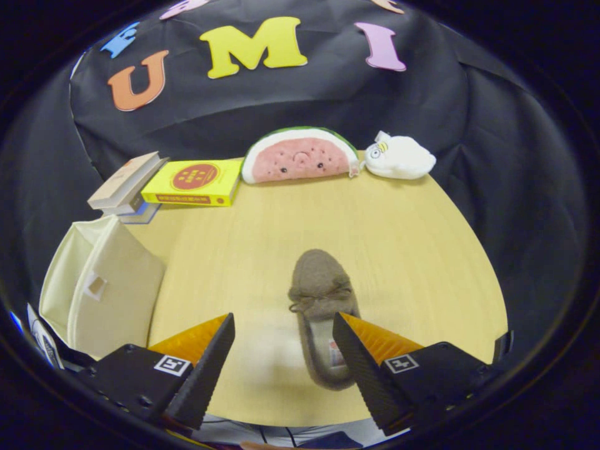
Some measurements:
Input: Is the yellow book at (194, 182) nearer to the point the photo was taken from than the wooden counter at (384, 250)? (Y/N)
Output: N
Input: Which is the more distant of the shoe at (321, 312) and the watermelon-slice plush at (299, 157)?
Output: The watermelon-slice plush
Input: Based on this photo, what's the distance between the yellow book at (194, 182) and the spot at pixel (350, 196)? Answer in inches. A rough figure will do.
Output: Around 16 in
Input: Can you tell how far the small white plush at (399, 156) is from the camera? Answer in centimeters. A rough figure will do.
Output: Around 43 cm
